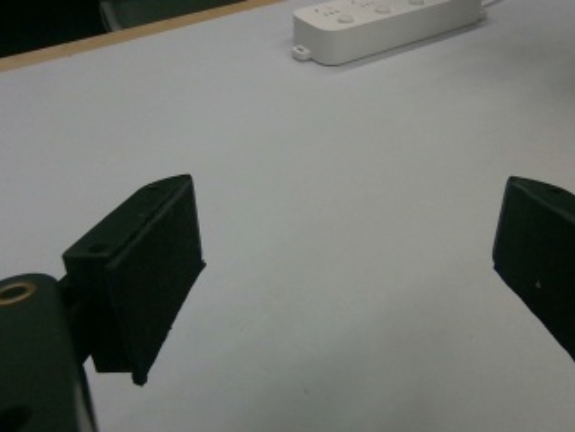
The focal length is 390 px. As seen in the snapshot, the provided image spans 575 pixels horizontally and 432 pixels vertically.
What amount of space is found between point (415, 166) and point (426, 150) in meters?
0.020

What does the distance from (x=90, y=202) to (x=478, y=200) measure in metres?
0.231

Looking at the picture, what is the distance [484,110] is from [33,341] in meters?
0.306

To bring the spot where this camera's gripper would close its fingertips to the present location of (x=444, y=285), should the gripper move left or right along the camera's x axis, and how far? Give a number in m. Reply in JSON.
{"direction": "right", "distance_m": 0.055}

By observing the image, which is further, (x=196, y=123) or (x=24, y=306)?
(x=196, y=123)

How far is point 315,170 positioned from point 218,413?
0.493ft

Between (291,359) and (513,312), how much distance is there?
10.0cm

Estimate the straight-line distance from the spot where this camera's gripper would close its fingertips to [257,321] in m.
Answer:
0.086

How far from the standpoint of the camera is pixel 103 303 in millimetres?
73

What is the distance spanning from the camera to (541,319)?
0.088m

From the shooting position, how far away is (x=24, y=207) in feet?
0.812

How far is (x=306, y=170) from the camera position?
0.250 meters

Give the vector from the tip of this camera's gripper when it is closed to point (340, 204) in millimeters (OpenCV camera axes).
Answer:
(12, -9, 114)

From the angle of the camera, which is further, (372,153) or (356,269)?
(372,153)

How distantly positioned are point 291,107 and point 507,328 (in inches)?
8.58

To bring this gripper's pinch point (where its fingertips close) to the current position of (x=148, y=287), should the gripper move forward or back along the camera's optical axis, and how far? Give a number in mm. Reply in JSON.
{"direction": "back", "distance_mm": 30}

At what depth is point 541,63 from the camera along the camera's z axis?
1.079ft

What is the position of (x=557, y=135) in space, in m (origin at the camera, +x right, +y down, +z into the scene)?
(0.187, -0.055, 0.253)

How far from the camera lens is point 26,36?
4.915ft

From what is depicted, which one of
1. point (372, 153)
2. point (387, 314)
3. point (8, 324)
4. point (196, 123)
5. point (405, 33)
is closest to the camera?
point (8, 324)

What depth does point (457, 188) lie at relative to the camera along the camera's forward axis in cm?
22.5

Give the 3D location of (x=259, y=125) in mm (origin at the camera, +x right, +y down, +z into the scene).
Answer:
(-20, -67, 292)

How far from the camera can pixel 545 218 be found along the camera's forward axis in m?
0.084

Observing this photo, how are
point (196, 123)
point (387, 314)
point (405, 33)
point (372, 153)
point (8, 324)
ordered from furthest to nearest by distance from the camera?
1. point (405, 33)
2. point (196, 123)
3. point (372, 153)
4. point (387, 314)
5. point (8, 324)

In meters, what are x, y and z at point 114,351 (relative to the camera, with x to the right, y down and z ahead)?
(-0.032, 0.026, 0.076)

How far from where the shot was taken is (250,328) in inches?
6.86

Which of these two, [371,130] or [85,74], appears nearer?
[371,130]
